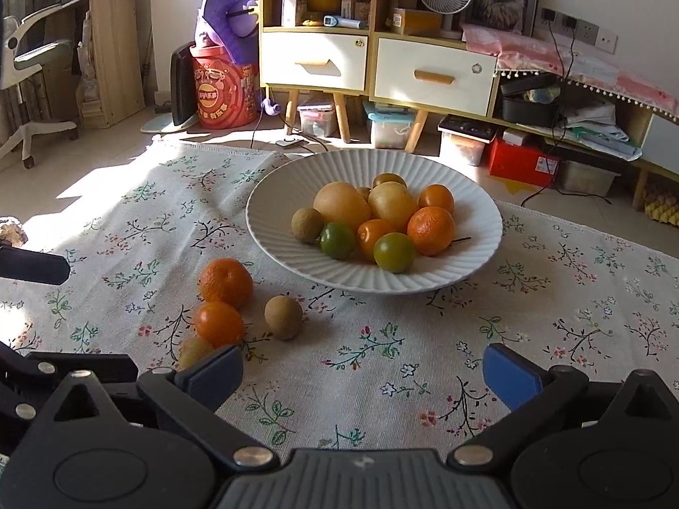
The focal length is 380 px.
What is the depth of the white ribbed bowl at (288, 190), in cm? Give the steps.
Actual size ≈ 20.0 cm
Edges: (246, 212), (502, 229)
Apparent size = sqrt((502 - 246)^2 + (229 - 212)^2) = 257 px
Distance from the camera = focal length * actual size / apparent size = 380 * 20.0 / 257 = 29.6 cm
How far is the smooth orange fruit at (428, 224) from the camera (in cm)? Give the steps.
Actual size ≈ 3.5 cm
Edges: (419, 209), (444, 249)
Apparent size = sqrt((444 - 419)^2 + (249 - 209)^2) = 47 px
Distance from the camera = focal length * actual size / apparent size = 380 * 3.5 / 47 = 28.3 cm
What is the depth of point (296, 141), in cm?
122.0
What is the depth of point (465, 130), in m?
1.093
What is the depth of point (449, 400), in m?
0.206
